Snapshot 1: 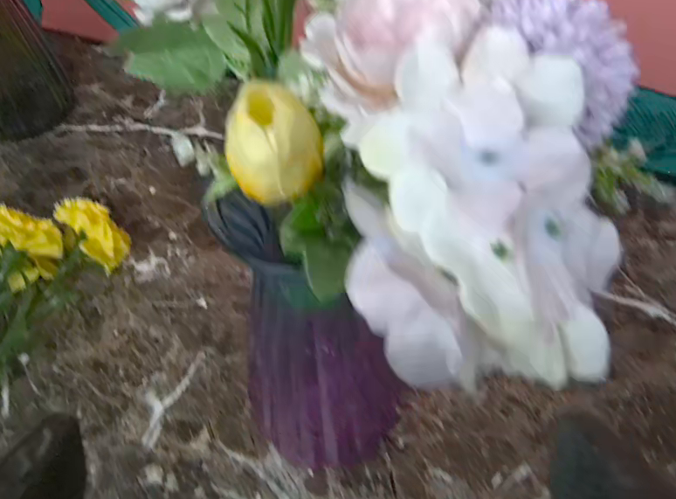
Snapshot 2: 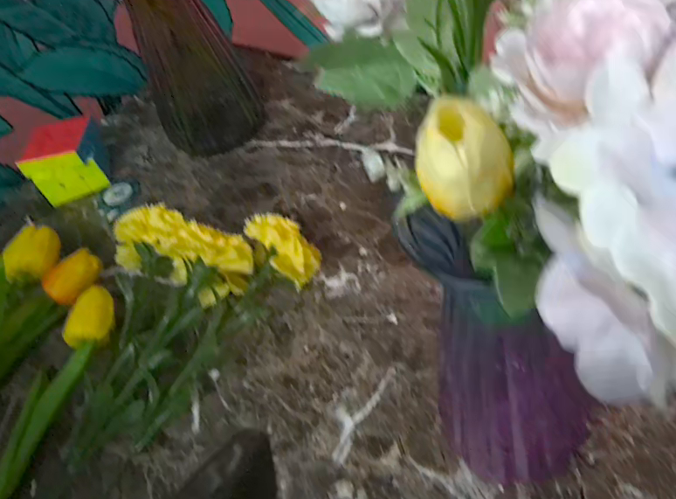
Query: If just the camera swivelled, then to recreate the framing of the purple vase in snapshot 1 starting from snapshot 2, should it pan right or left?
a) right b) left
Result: a
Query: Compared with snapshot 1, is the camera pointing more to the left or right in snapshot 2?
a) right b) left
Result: b
